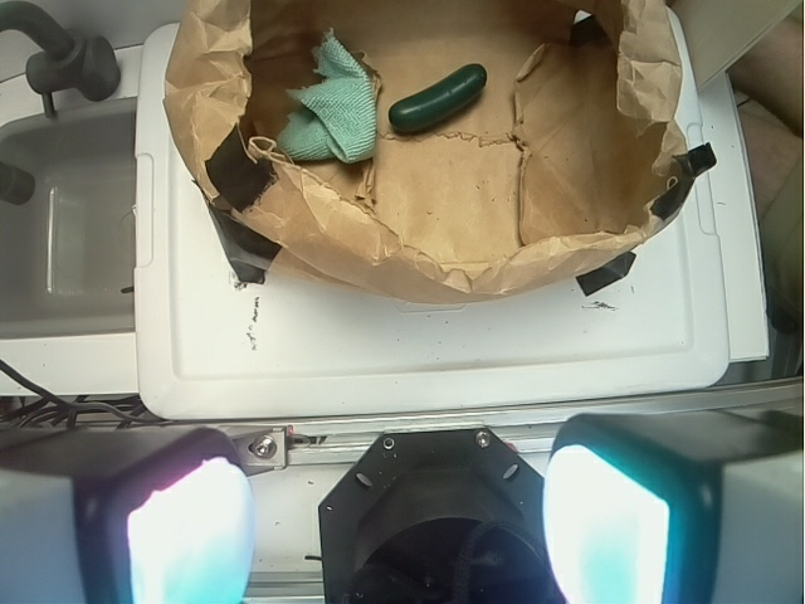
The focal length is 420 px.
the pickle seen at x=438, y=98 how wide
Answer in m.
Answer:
0.025 m
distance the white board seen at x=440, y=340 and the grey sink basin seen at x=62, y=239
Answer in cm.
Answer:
29.4 cm
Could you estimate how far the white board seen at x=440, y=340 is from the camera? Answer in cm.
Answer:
28.1 cm
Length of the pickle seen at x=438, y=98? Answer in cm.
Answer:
7.1 cm
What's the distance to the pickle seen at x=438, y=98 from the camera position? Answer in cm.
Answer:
27.0 cm
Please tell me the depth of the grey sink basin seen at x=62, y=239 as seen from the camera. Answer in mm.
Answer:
301 mm
